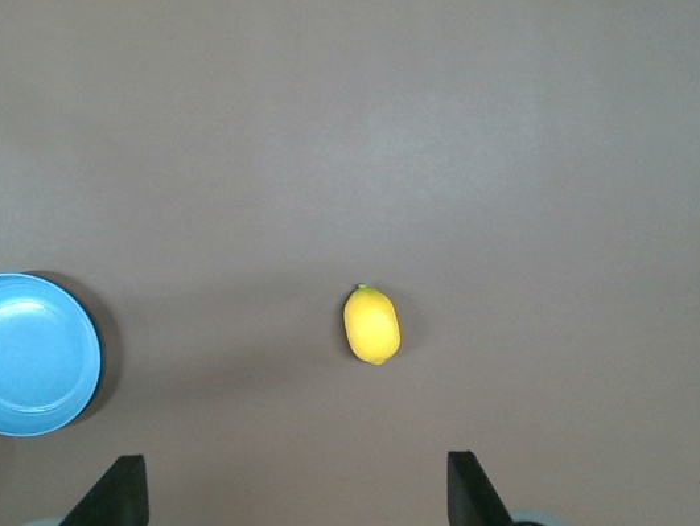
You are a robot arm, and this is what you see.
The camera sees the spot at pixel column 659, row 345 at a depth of 0.626 m.
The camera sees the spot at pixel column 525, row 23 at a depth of 0.586 m.
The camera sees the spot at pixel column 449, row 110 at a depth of 0.592 m.
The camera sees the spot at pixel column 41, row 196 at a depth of 0.586 m.
